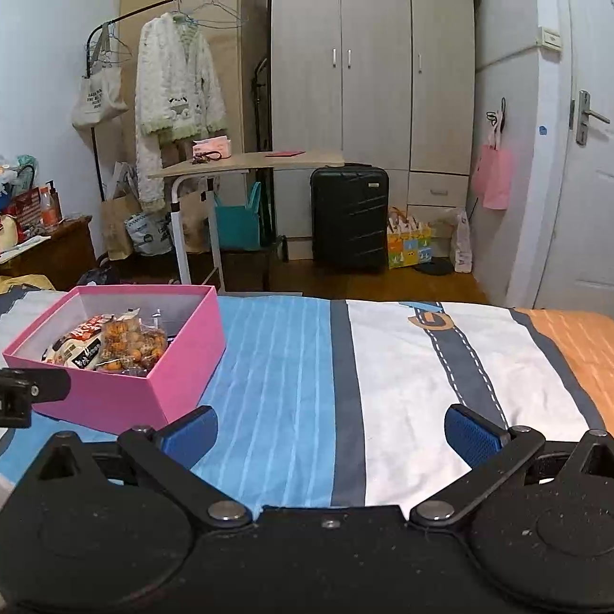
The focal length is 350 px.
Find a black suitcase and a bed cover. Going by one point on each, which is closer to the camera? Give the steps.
Black suitcase: pixel (349, 197), depth: about 152.9 cm
Bed cover: pixel (330, 398), depth: about 44.7 cm
Comparison: 44.7 < 152.9
Closer to the camera: bed cover
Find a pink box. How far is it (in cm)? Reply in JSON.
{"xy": [107, 402], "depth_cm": 34.4}
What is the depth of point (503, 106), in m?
1.201
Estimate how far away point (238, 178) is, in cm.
174.2
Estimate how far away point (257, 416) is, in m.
0.421
